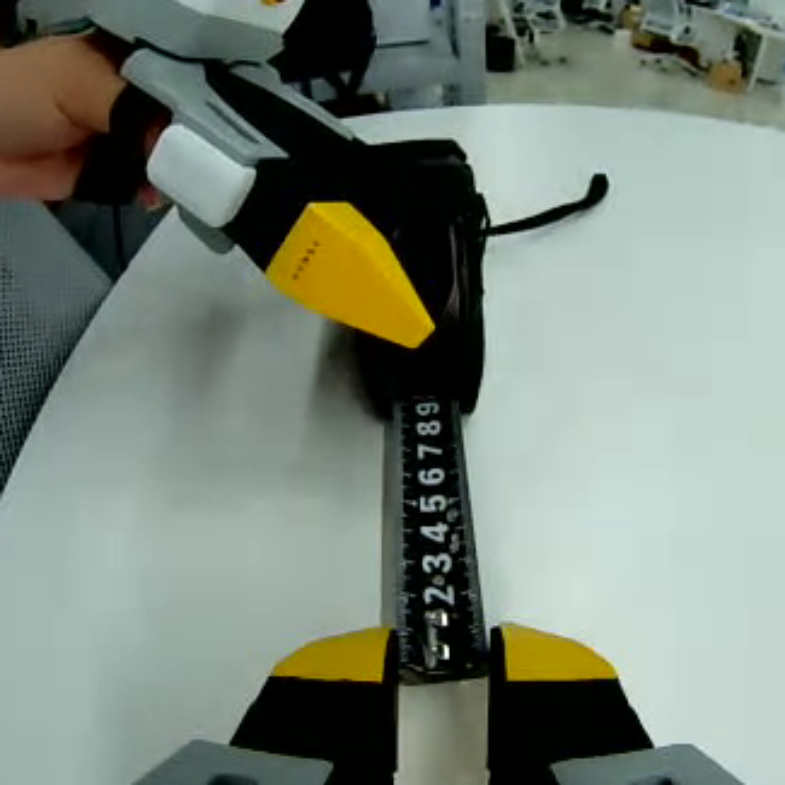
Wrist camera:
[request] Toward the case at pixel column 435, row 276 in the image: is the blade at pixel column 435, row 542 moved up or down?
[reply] up
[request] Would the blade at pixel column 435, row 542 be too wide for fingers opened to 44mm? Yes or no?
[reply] no
